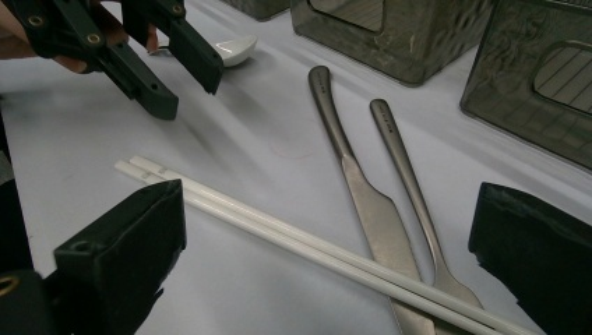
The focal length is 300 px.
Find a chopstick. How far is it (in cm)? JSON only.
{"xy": [418, 295], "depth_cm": 13.4}
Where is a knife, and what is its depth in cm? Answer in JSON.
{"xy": [383, 226], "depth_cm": 15.7}
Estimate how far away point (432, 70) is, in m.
0.225
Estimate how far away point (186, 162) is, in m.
0.207
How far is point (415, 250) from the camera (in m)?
0.147
